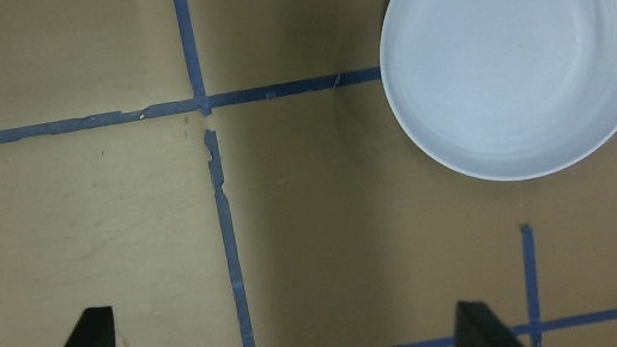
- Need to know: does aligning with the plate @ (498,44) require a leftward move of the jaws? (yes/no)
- No.
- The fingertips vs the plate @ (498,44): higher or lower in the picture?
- Lower.
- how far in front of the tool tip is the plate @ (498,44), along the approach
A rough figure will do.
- 0.27 m.
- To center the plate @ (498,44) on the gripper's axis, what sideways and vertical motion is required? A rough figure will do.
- Right: 0.18 m and up: 0.08 m.
